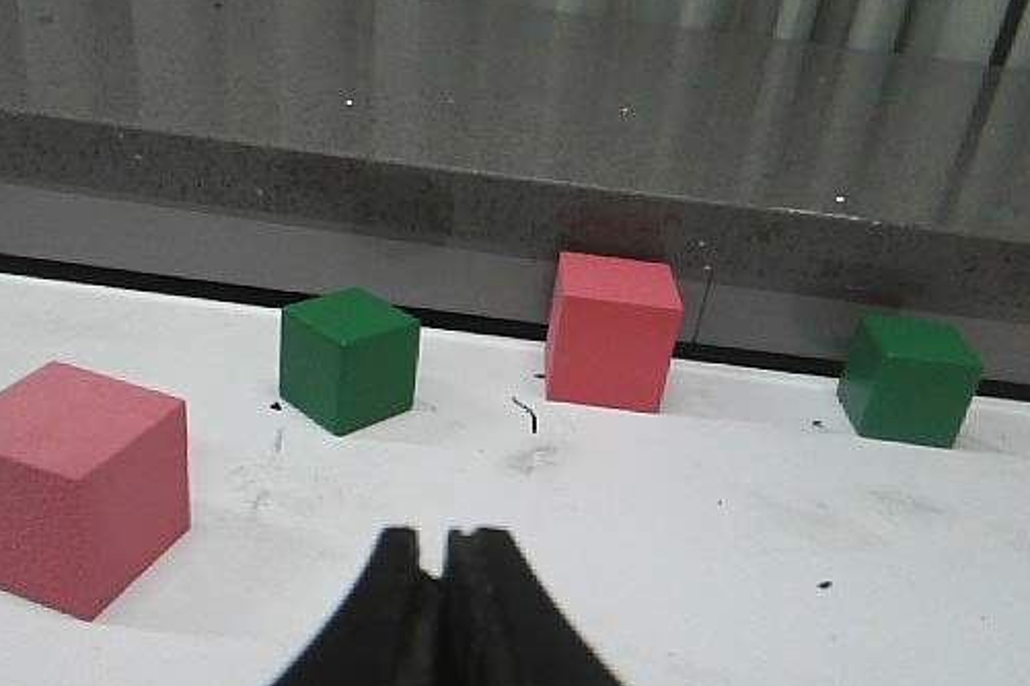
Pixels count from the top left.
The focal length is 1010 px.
Prompt: For the green cube at (346, 356) to be deleted by the crop, which half of the frame should be trimmed off, right or left?
Response: left

Prompt: After rotating the image 360 degrees, is the green cube at (346, 356) on the right or left of the pink cube at (62, 485)?
Response: right

Prompt: Where would you grab the pink cube at (62, 485), its right or left side, to pull it in toward the middle of the image?
Response: right

